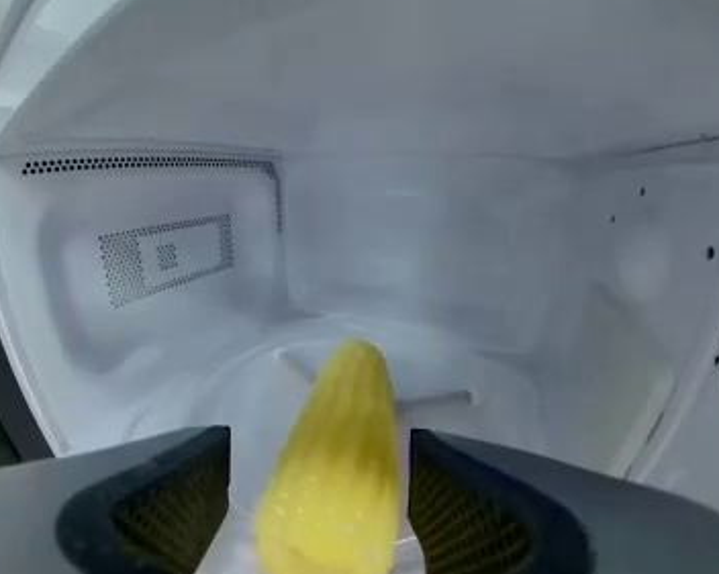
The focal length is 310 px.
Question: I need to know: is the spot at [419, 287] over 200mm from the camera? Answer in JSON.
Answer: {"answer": true}

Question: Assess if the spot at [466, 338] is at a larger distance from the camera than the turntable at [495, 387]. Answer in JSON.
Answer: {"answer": true}

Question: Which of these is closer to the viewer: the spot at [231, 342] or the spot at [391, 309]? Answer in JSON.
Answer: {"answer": "spot at [231, 342]"}

